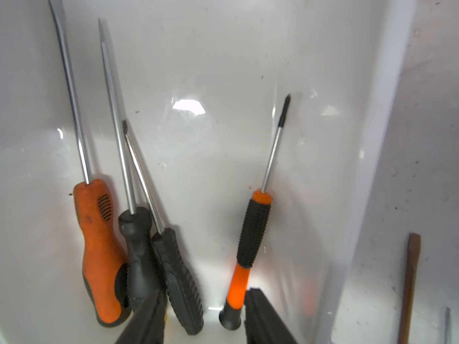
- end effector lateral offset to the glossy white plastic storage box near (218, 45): 0.7 cm right
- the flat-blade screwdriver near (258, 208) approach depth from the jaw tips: 4.5 cm
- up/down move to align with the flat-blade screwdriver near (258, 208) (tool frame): 1.5 cm up
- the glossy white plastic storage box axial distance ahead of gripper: 6.9 cm
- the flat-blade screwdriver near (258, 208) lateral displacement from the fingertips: 3.1 cm right
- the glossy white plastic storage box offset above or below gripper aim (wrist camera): 9.2 cm up
